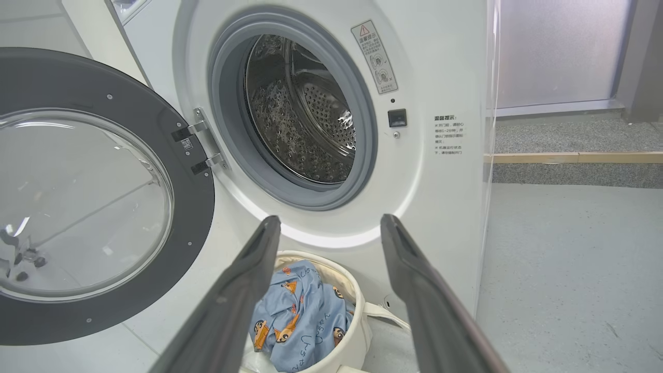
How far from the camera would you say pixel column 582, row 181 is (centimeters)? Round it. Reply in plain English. That's 69 centimeters.
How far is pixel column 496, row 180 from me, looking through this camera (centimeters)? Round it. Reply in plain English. 81 centimeters or so.
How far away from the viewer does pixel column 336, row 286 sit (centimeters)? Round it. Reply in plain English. 46 centimeters from the camera.
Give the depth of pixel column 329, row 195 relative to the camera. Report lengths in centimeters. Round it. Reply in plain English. Around 43 centimeters.
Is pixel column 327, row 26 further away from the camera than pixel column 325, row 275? nope
